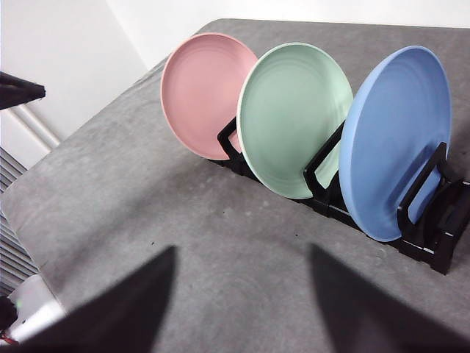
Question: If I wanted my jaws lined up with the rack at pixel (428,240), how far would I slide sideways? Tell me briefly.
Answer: From here, 0.202 m right.

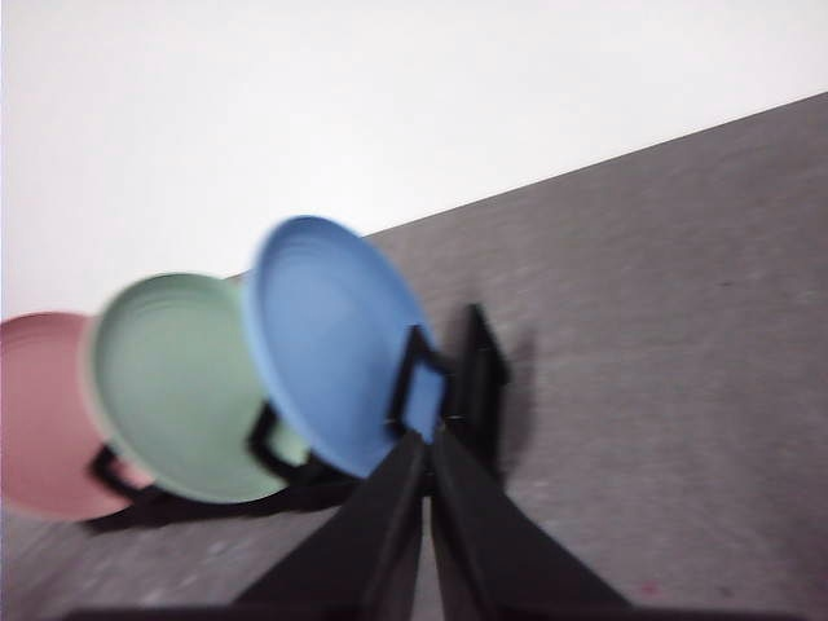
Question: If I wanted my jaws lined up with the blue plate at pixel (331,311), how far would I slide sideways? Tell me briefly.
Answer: From here, 0.070 m left.

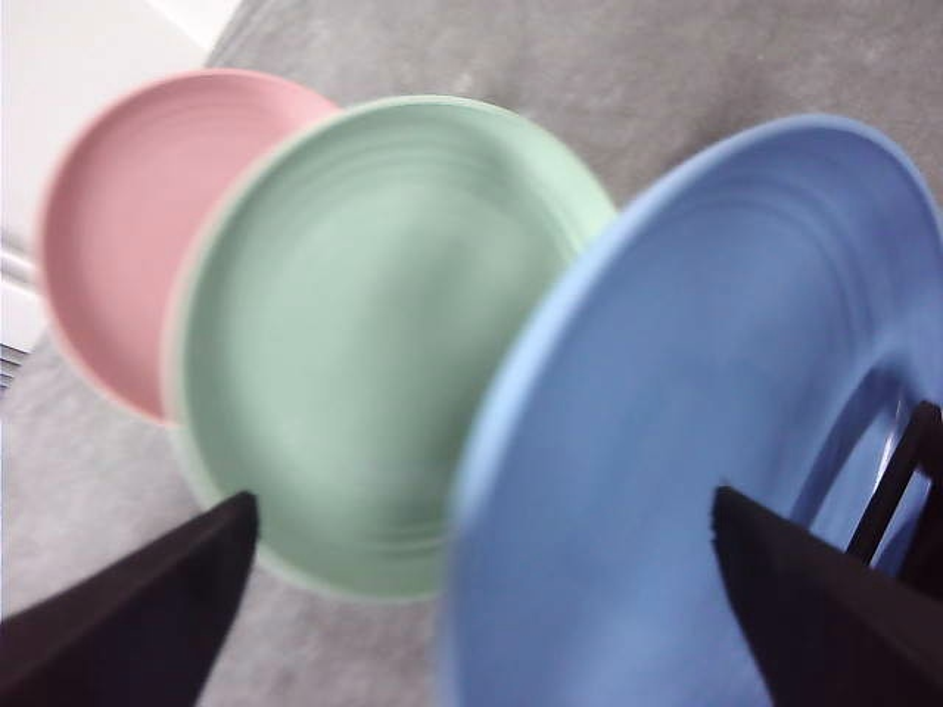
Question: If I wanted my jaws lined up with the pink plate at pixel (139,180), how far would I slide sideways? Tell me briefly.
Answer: From here, 0.184 m left.

